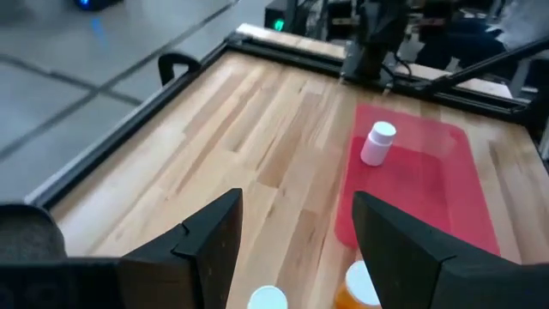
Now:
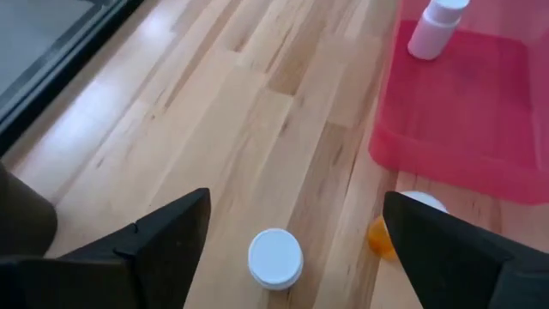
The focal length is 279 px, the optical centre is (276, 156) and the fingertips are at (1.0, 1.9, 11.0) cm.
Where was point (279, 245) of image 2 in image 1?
[272, 298]
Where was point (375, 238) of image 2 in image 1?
[340, 301]
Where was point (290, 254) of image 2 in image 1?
[279, 304]
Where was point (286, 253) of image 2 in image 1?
[277, 304]
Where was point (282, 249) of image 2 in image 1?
[274, 300]
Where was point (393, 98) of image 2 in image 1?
[351, 193]
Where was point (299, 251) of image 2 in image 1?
[286, 303]
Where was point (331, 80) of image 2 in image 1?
[305, 178]
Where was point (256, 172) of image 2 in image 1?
[248, 246]
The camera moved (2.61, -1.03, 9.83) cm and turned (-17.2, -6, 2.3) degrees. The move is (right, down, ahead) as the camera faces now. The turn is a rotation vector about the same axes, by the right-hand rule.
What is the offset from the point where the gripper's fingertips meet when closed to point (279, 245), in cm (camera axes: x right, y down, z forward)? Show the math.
Same point in image 1: (272, 298)
Lens distortion: small
Without the rotation = (272, 298) rotated by (17.2, 6, -2.3) degrees = (304, 204)
Disparity in y = 204 - 245 = -41 px
Pixels from centre = 204 - 156 = 48 px
Depth = (focal length * move down - pixels from centre * move ahead) / disparity = (279 * (-1.03) - 48 * 9.83) / (-41) = (-287.37 - 471.84) / (-41) = -759.21 / (-41) = 18.5 cm
Right of the camera = (x - centre x) * depth / focal length = (279 - 276) * 18.5 / 279 = 0.2 cm
Down from the camera = (y - centre y) * depth / focal length = (245 - 156) * 18.5 / 279 = 5.9 cm
Offset = (right, down, depth) - fingertips = (0.2, 5.9, 18.5) - (1.0, 1.9, 11.0) = (-0.8, 4.0, 7.5) cm
Between the fingers? no
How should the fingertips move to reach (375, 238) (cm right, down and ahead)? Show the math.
Same point in image 1: (340, 301)
Lens distortion: small
Without the rotation = (340, 301) rotated by (17.2, 6, -2.3) degrees = (368, 206)
Disparity in y = 206 - 238 = -32 px
Pixels from centre = 206 - 156 = 50 px
Depth = (focal length * move down - pixels from centre * move ahead) / disparity = (279 * (-1.03) - 50 * 9.83) / (-32) = (-287.37 - 491.5) / (-32) = -778.87 / (-32) = 24.3 cm
Right of the camera = (x - centre x) * depth / focal length = (375 - 276) * 24.3 / 279 = 8.6 cm
Down from the camera = (y - centre y) * depth / focal length = (238 - 156) * 24.3 / 279 = 7.1 cm
Offset = (right, down, depth) - fingertips = (8.6, 7.1, 24.3) - (1.0, 1.9, 11.0) = (7.6, 5.2, 13.3) cm
Between the fingers? no
